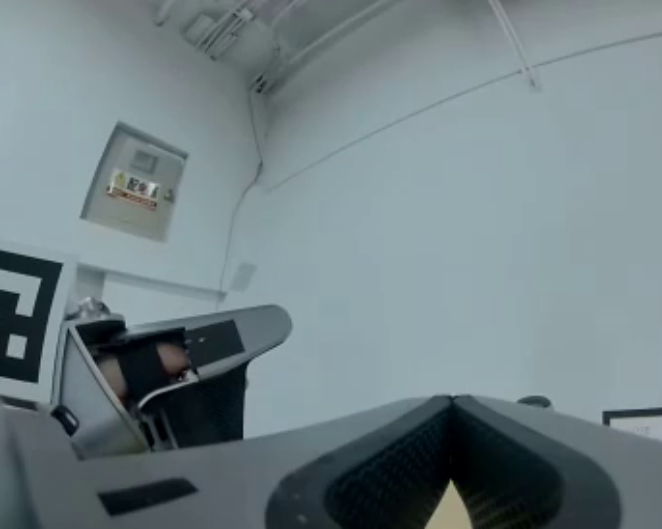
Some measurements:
In this picture, how far from the camera is pixel x=649, y=338?
A: 0.44 meters
B: 0.80 meters
A
What is the depth value of pixel x=547, y=192?
A: 0.72 meters
B: 0.38 meters
A
i need the depth for pixel x=632, y=197
A: 0.52 meters
B: 0.13 meters
C: 0.26 meters
A
How much extra distance from the camera does pixel x=296, y=37 have compared with pixel x=356, y=111?
A: 0.41 meters
B: 0.24 meters
A
If I'm looking through this camera, how far away is pixel x=230, y=114?
A: 2.03 meters
B: 1.02 meters
A
Depth to pixel x=309, y=294, please.
A: 2.71 meters
B: 0.75 meters
C: 1.43 meters
D: 0.40 meters
C
